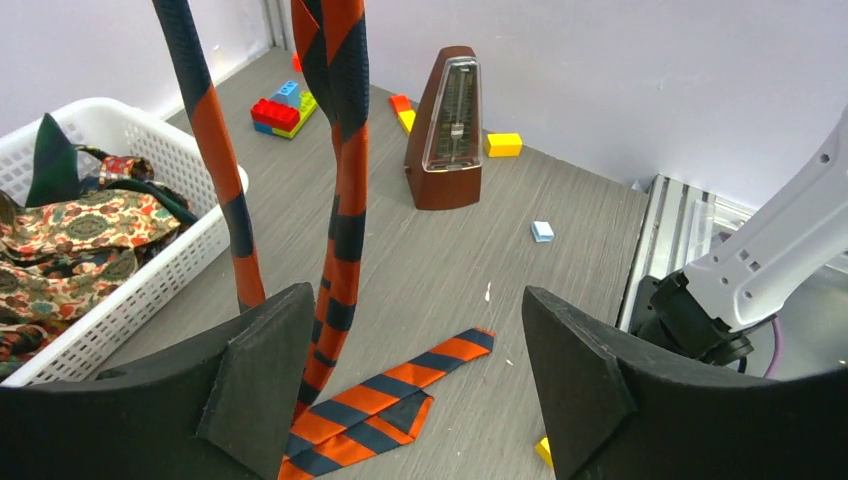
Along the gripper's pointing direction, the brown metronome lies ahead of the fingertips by 14.0in.
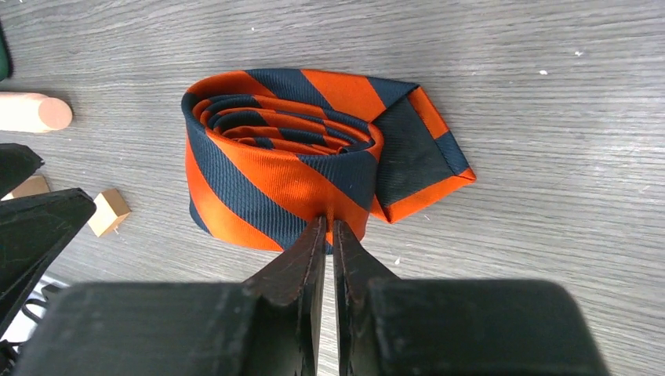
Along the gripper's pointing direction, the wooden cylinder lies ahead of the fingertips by 4.8in.
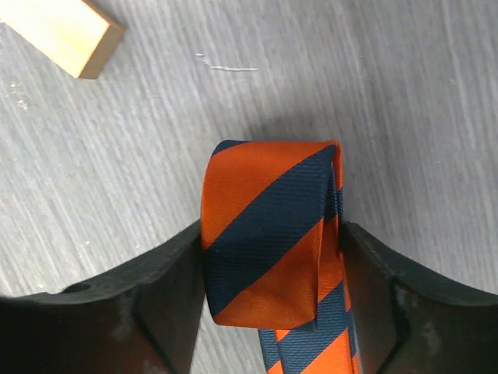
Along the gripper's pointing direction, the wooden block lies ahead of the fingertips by 1.6in.
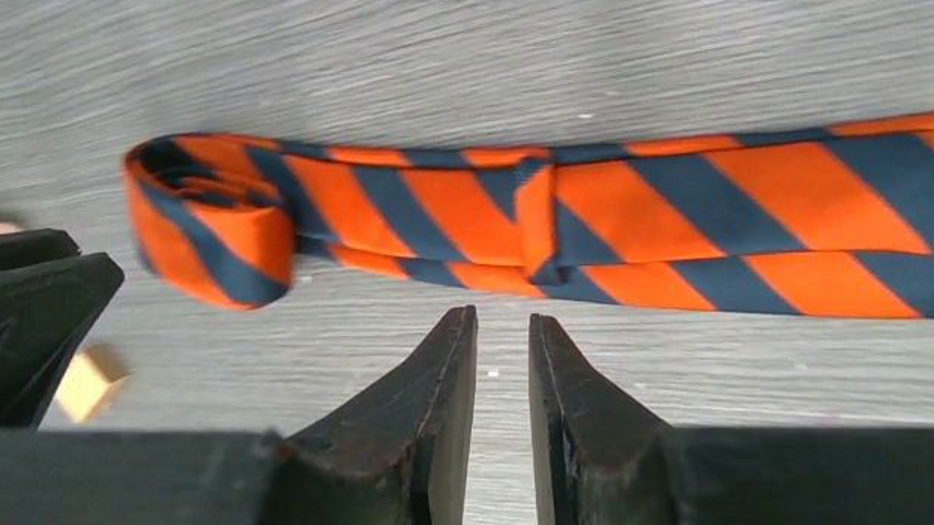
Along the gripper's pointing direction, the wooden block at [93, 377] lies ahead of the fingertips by 3.6in.
